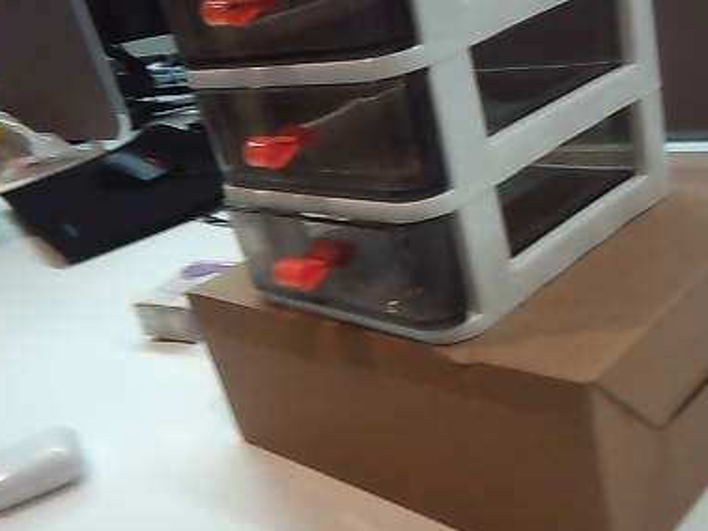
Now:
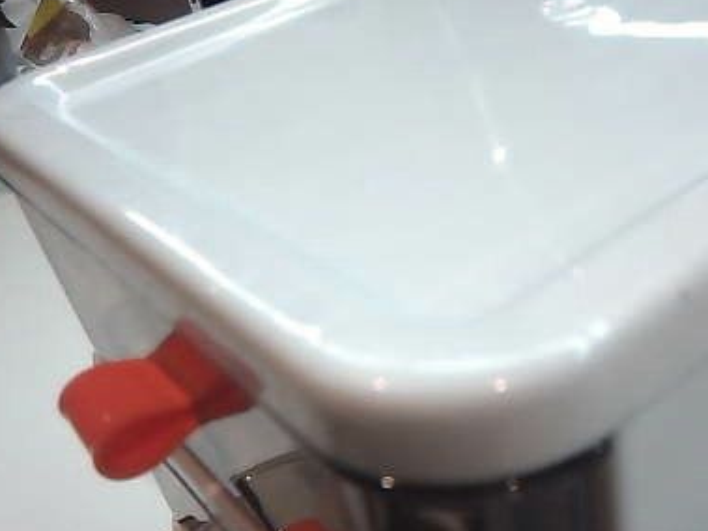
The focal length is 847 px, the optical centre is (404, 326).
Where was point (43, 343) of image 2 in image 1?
[55, 315]
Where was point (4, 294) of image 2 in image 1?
[10, 300]
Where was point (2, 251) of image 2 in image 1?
out of view
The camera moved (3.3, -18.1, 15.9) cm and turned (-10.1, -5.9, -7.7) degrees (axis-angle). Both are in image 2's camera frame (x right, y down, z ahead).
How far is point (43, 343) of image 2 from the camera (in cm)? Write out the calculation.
Match in image 1: (55, 315)
Lens distortion: small
Without the rotation = (55, 315) rotated by (10.1, 5.9, 7.7) degrees = (161, 126)
Disparity in y = 126 - 343 = -217 px
Pixels from centre = 126 - 326 = -200 px
Depth = (focal length × move down - pixels from centre × move ahead) / disparity = (847 × (-18.1) - (-200) × 15.9) / (-217) = (-15330.7 - (-3180)) / (-217) = -12150.7 / (-217) = 56.0 cm
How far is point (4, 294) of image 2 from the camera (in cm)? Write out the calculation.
Match in image 1: (10, 300)
Lens distortion: small
Without the rotation = (10, 300) rotated by (10.1, 5.9, 7.7) degrees = (120, 106)
Disparity in y = 106 - 294 = -188 px
Pixels from centre = 106 - 326 = -220 px
Depth = (focal length × move down - pixels from centre × move ahead) / disparity = (847 × (-18.1) - (-220) × 15.9) / (-188) = (-15330.7 - (-3498)) / (-188) = -11832.7 / (-188) = 62.9 cm
